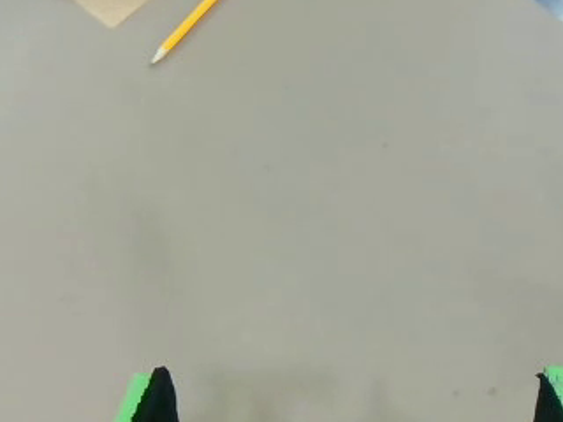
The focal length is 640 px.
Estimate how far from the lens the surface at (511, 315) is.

Depth: 16.9 in.

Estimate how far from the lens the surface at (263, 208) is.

Depth: 17.7 in.

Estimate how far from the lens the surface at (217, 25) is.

Depth: 19.4 in.

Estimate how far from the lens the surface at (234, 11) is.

Depth: 19.6 in.

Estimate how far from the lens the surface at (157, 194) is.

Depth: 17.7 in.

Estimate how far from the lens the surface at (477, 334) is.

Depth: 16.8 in.

